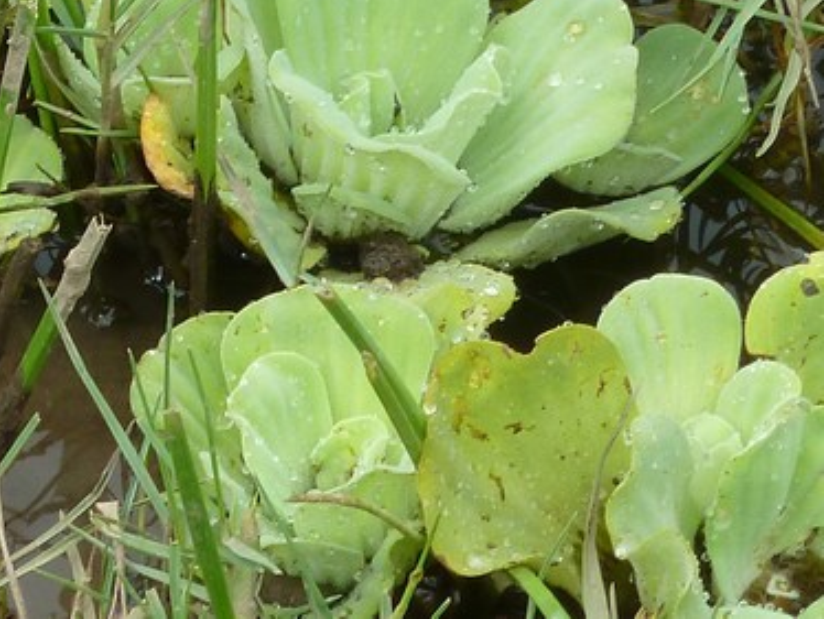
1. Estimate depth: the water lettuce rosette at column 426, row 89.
92 centimetres
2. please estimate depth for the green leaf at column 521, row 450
81 centimetres
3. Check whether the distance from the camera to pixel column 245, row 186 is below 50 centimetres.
no
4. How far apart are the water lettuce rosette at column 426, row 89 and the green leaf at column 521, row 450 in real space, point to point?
15 centimetres
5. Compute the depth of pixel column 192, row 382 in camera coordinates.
85 centimetres
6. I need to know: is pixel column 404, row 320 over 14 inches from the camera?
yes
